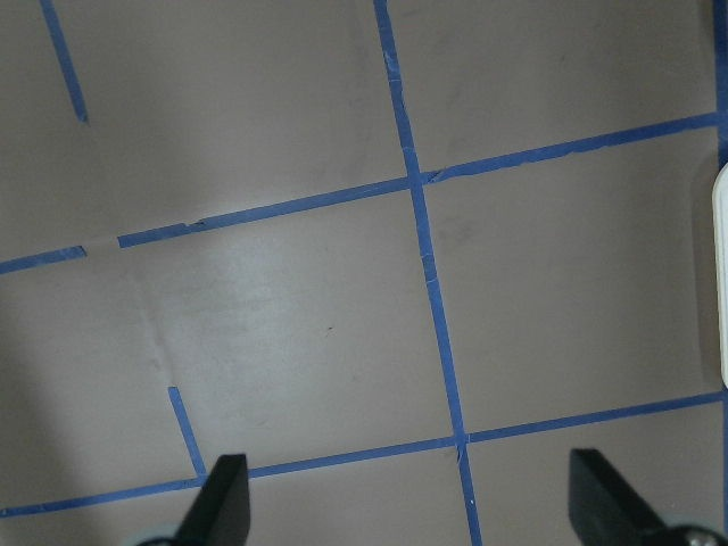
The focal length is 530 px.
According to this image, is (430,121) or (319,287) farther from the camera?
(319,287)

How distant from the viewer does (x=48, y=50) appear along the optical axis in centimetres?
40.1

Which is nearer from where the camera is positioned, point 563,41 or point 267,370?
point 563,41

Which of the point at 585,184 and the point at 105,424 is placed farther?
the point at 105,424

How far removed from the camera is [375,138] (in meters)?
0.412

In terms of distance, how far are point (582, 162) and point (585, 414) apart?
8.80 inches

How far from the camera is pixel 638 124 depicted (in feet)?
1.324

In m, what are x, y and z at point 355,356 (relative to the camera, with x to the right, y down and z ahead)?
(-0.010, 0.073, 0.464)

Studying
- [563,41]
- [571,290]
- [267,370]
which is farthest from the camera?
[267,370]

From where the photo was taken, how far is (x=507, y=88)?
15.71 inches

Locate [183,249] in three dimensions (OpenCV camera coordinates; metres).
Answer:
(-0.152, -0.020, 0.441)

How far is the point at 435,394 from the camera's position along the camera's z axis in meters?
0.472

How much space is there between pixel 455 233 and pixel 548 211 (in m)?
0.076

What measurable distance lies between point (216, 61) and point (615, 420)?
45.2cm

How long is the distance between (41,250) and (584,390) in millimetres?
483

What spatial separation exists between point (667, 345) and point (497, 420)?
0.520ft

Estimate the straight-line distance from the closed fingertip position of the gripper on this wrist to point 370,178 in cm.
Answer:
29.3

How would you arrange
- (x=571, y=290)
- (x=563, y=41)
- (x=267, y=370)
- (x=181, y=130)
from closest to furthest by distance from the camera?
(x=563, y=41) → (x=181, y=130) → (x=571, y=290) → (x=267, y=370)

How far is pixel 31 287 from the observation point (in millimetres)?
455

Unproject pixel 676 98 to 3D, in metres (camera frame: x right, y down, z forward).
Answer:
(0.234, -0.132, 0.397)

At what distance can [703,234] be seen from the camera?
426 mm

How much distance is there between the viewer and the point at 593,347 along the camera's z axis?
17.93 inches

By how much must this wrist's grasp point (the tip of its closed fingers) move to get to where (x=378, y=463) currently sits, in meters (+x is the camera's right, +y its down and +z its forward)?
(-0.001, 0.120, 0.334)

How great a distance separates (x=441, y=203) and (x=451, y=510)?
295 mm

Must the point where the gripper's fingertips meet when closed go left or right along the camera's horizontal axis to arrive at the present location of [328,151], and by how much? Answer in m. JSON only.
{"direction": "left", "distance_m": 0.042}

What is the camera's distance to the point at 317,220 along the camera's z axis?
1.415ft

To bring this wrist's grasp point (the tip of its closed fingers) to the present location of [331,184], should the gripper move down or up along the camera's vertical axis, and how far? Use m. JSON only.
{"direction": "up", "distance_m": 0.128}
